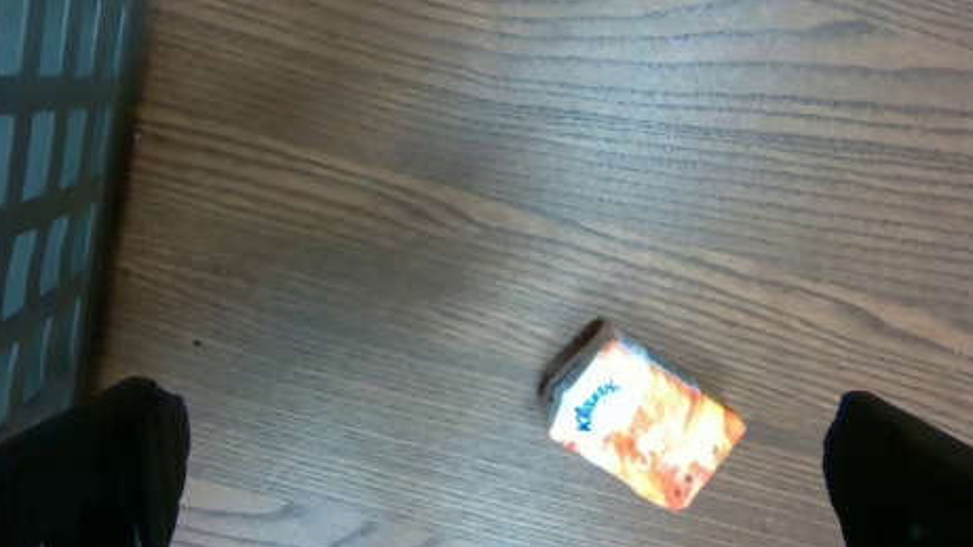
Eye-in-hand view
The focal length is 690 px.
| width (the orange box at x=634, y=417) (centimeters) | 5.3 |
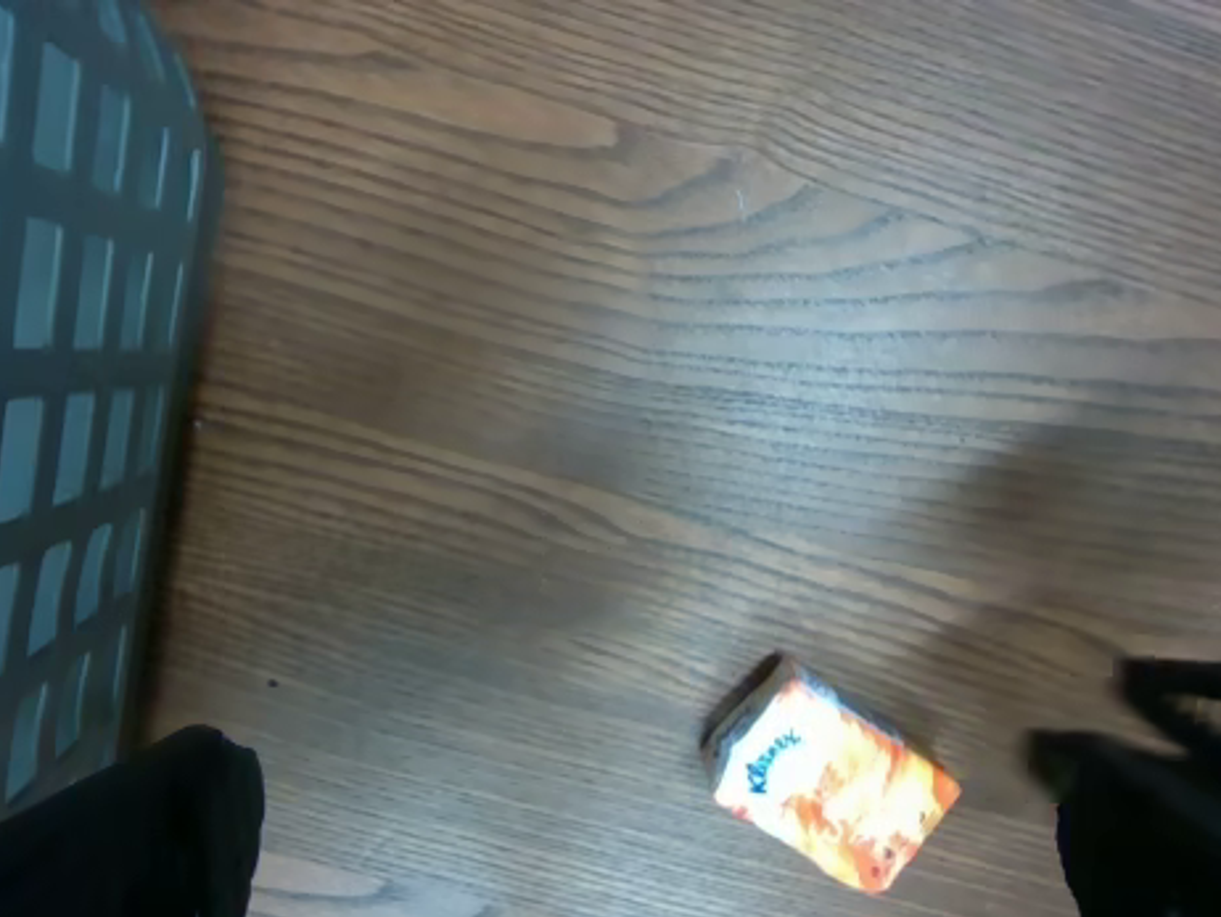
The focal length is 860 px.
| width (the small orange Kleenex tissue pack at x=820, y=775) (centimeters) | 5.2 |
